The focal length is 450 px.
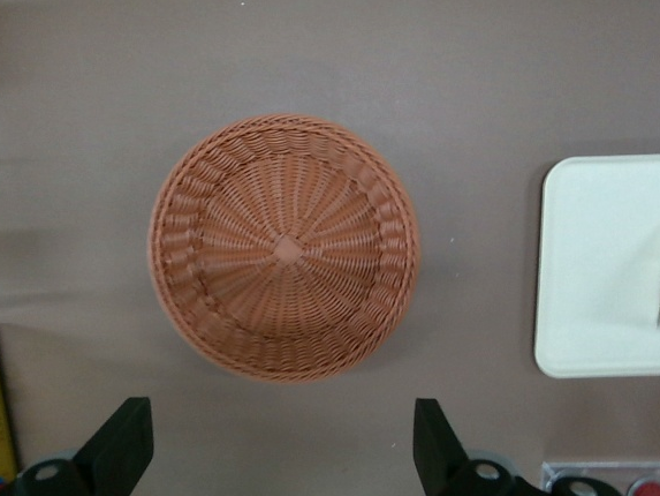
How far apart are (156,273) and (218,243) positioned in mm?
80

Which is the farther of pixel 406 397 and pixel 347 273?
pixel 406 397

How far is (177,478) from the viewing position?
581 mm

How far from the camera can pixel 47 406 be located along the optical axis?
565 mm

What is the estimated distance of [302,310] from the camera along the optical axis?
0.54 m

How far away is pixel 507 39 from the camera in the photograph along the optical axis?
1.661 ft

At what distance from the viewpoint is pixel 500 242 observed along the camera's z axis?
0.54 m

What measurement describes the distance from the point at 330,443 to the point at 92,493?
51.0 cm

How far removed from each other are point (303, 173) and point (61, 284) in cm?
33.0

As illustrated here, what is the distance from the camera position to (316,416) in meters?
0.57

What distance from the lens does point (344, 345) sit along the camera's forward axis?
51.1 cm

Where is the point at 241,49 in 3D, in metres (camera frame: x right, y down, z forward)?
(-0.100, -0.223, 0.504)

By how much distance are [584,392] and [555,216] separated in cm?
23.2

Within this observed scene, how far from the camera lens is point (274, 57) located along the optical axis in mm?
506

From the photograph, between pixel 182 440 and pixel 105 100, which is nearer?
pixel 105 100

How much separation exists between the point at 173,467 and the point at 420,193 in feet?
1.57

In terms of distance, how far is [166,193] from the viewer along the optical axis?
475mm

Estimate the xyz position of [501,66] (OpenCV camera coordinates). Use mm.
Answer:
(192, -203, 510)

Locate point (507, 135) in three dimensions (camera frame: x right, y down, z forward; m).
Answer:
(0.203, -0.129, 0.520)

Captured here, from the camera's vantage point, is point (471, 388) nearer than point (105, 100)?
No

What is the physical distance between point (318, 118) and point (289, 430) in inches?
15.29
